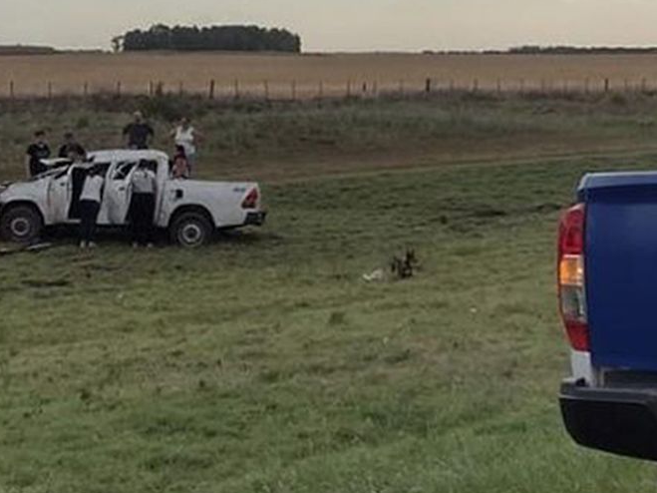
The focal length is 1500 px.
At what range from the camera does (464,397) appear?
433 inches

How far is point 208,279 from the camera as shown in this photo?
2164cm

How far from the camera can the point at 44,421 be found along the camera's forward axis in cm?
1169

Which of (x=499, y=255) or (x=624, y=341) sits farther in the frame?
(x=499, y=255)

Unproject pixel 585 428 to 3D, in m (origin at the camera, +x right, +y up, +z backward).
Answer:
(0.74, -0.53, -4.30)

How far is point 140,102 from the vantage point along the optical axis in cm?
5130

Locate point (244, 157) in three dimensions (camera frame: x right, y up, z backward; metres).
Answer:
(-2.13, 2.28, -38.75)

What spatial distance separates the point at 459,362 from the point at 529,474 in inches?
240

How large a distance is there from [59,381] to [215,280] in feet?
25.3

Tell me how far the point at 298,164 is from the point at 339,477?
1189 inches

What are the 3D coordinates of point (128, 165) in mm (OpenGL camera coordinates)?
(-3319, 1348, -25301)

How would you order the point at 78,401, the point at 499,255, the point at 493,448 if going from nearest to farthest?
the point at 493,448 → the point at 78,401 → the point at 499,255

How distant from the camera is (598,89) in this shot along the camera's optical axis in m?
73.8

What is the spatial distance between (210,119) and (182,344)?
28372 mm

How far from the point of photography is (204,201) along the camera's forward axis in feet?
83.0

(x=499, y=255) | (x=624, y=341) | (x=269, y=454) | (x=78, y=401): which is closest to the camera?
(x=624, y=341)

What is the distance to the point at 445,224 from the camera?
27145 mm

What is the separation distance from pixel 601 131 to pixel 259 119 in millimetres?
11351

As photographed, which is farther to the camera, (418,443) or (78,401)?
(78,401)

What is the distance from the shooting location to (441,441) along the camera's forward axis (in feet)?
30.0

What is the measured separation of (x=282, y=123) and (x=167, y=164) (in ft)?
56.3

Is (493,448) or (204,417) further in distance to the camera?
(204,417)

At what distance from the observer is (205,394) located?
40.1 ft
